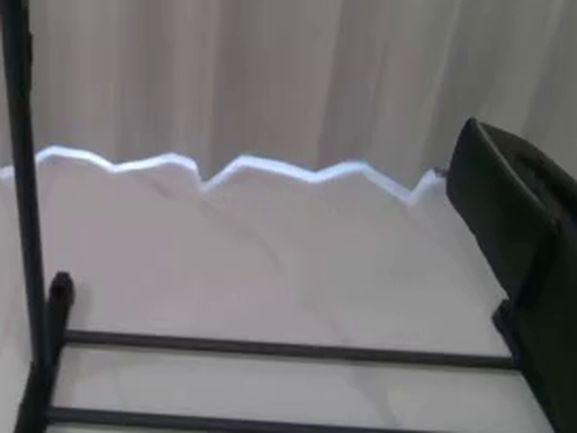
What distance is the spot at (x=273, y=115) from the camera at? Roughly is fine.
Estimated at 141 centimetres.
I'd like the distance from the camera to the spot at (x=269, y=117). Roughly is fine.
The spot at (x=269, y=117) sits about 142 centimetres away.
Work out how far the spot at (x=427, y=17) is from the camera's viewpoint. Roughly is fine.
131 centimetres or so.
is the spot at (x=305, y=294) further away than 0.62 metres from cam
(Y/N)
Y
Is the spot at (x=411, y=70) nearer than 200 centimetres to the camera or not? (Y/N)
Y
